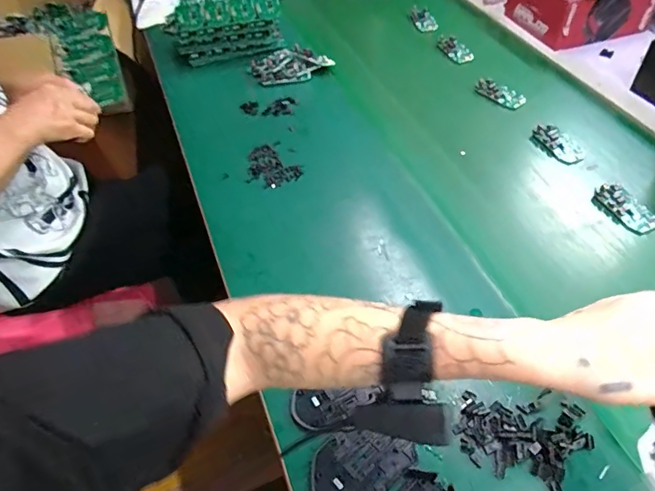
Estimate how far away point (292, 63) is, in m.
0.829
